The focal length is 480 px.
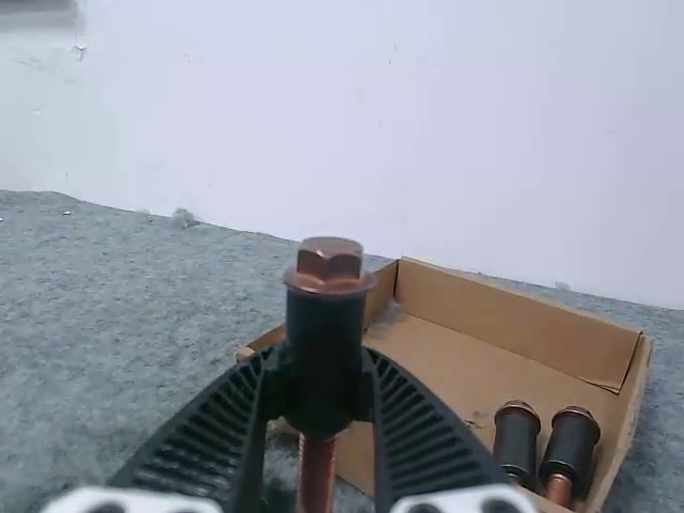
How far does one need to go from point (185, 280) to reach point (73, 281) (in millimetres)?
87

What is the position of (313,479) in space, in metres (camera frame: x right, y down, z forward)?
(-0.010, 0.058, 0.126)

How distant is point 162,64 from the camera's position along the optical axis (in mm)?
513

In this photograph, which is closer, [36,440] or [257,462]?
[257,462]

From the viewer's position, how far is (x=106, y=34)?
527 mm

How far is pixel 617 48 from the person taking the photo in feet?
1.20

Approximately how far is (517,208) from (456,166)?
6.6 centimetres

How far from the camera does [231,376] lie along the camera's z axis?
0.349 ft

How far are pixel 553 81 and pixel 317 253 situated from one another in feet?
1.17

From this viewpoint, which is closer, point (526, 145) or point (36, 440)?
point (36, 440)

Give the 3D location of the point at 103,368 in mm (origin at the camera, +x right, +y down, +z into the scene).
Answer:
(-144, 64, 279)

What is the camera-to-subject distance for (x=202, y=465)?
0.08m

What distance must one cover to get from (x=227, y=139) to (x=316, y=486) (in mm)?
447

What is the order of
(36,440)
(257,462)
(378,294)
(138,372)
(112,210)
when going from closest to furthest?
(257,462), (36,440), (138,372), (378,294), (112,210)

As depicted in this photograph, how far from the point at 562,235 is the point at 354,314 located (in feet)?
1.19

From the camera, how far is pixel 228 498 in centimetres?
7.6

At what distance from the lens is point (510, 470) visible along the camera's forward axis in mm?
201

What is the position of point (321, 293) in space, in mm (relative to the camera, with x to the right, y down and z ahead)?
(-7, 8, 105)

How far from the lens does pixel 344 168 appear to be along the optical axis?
475 millimetres

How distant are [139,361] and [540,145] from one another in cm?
34.5

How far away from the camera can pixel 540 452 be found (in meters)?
0.23

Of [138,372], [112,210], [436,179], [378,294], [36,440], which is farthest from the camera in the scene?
[112,210]

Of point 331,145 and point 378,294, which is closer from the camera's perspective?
point 378,294
